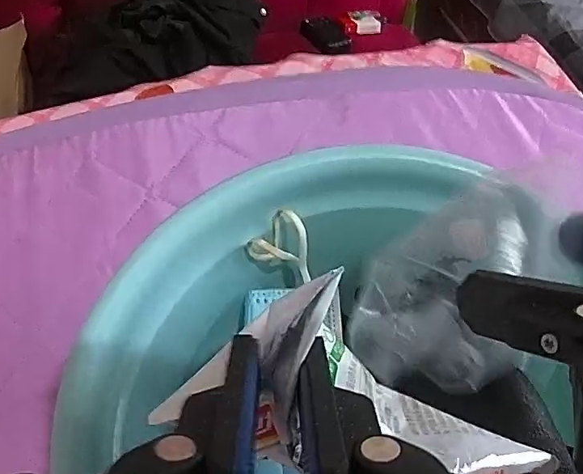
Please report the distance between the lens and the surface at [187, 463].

Approximately 7.4 cm

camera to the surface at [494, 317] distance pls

Approximately 12.4 cm

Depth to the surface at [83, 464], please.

Approximately 15.2 cm

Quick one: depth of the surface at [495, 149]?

Approximately 36.9 cm

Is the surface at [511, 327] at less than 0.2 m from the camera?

Yes

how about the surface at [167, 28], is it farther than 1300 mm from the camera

No

